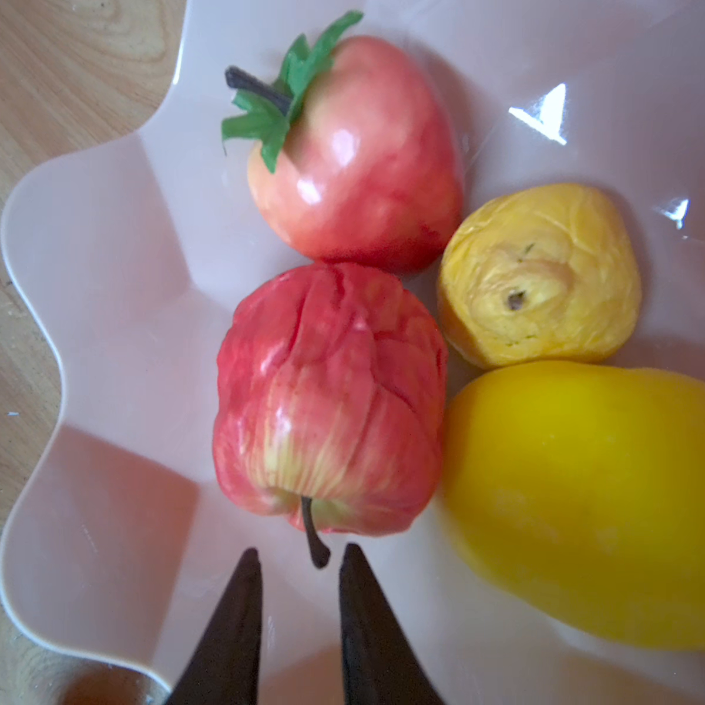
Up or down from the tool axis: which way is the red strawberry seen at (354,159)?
In the gripper's frame, the vertical direction toward the red strawberry seen at (354,159) is up.
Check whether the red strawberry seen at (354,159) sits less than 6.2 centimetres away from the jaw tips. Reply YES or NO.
NO
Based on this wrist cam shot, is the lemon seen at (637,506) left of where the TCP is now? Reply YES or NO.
NO
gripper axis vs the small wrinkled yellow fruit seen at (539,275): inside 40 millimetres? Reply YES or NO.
NO
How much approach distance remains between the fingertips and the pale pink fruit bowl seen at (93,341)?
I'd say 5.1 centimetres.
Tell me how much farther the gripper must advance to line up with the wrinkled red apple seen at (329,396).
Around 0.8 centimetres forward.
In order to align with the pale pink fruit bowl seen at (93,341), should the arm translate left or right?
Easy: left.
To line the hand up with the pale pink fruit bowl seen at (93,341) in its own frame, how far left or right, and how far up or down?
The gripper should go 6.9 centimetres left and 3.2 centimetres up.
